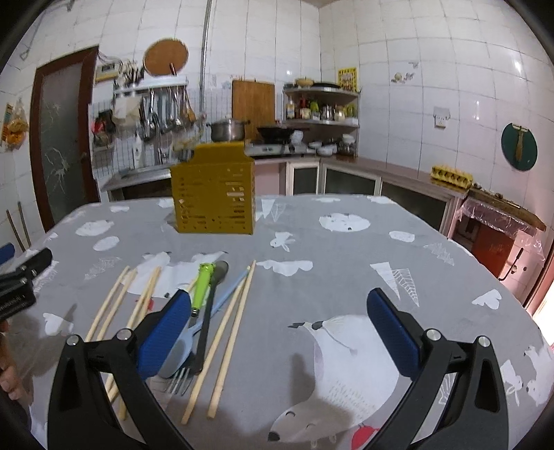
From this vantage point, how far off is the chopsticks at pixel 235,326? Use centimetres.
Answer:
20
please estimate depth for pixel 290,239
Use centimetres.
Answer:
37
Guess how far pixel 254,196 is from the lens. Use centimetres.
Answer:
40
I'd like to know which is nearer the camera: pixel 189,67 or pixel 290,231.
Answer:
pixel 290,231
